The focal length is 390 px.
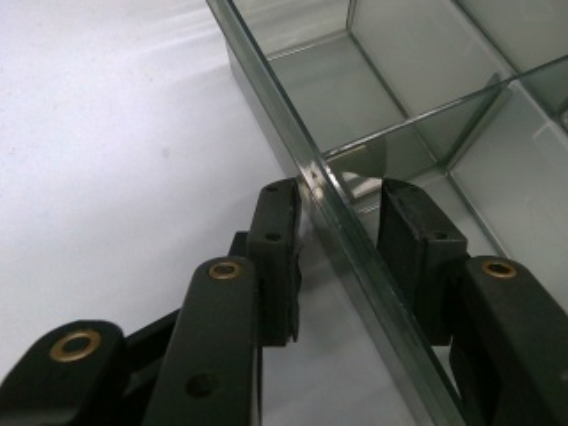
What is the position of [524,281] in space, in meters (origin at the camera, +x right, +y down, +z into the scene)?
(0.040, 0.011, 0.060)

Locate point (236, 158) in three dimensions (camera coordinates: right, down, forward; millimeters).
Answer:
(-15, -17, 123)

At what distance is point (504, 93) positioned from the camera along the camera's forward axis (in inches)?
3.27

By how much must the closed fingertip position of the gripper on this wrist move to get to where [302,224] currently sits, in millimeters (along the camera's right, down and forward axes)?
(-13, -4, 1)

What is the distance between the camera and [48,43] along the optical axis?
141mm

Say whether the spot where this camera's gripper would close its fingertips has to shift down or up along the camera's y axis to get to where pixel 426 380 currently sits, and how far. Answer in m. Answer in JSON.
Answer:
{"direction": "down", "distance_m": 0.019}

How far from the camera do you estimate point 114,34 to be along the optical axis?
0.143 meters

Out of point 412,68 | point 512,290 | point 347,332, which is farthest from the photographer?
point 412,68

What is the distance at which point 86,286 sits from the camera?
0.109 m

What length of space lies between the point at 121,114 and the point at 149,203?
0.034 m

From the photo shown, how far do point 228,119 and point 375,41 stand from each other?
0.059 m

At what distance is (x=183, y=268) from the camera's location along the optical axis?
0.362 feet

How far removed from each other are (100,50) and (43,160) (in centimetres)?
4.5

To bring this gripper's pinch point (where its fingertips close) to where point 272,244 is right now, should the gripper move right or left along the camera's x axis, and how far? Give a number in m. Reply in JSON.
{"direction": "left", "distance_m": 0.021}

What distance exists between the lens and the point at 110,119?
0.129 metres

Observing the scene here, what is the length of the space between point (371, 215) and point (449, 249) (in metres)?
0.038

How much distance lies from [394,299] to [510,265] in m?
0.023

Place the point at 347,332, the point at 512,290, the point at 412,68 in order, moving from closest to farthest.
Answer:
the point at 512,290, the point at 347,332, the point at 412,68

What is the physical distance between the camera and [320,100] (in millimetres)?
131

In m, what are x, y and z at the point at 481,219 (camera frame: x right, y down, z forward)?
(0.061, 0.002, 0.113)

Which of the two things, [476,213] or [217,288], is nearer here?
[217,288]

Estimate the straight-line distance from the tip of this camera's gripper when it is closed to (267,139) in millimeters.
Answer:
42

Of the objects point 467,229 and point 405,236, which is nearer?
point 405,236

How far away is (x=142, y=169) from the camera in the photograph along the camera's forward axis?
12.2 cm

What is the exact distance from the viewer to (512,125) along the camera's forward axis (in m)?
0.089

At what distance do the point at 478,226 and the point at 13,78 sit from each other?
6.24 inches

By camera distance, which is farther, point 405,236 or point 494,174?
point 494,174
